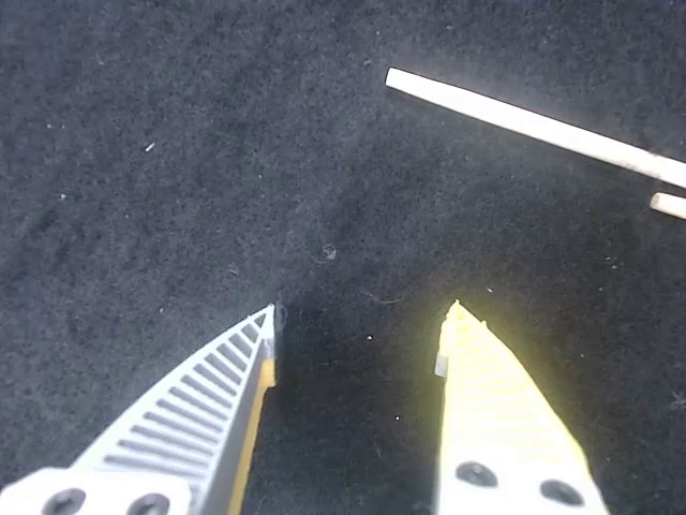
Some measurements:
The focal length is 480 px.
I'd like to know the distance between the chopstick near (x=524, y=122) and point (x=166, y=262). Answer in cm. Answer: About 8.7 centimetres.
what is distance of the chopstick near (x=524, y=122) to the camera
Answer in cm. Answer: About 11.1 centimetres.
Camera distance of point (x=612, y=296) in cm? Answer: About 11.2 centimetres.
Give me the depth of point (x=414, y=339). Answer in cm. Answer: About 11.1 centimetres.
What's the depth of point (x=649, y=72) in this frame in cm? Answer: About 11.2 centimetres.
Quick one: depth of point (x=486, y=292) in cm? Answer: About 11.1 centimetres.
Distance of point (x=166, y=262) from camera < 24 centimetres? Yes or no? Answer: Yes.
